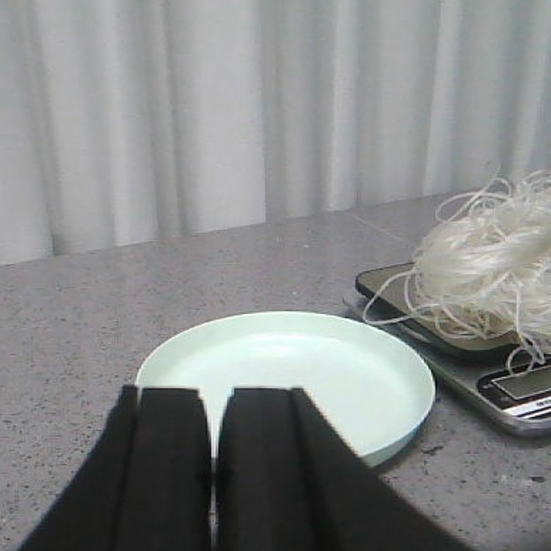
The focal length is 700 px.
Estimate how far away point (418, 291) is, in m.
0.471
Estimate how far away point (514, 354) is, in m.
0.432
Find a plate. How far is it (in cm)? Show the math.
Pixel: (387, 413)
Opposite edges: (134, 381), (435, 392)
Span in pixels = √((435 − 134)² + (392 − 381)²) = 301 px
True span ≈ 18.3 cm
Distance from the camera = focal length × true span ÷ span in pixels = 700 × 18.3 ÷ 301 = 42.6 cm
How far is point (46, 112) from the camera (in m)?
0.721
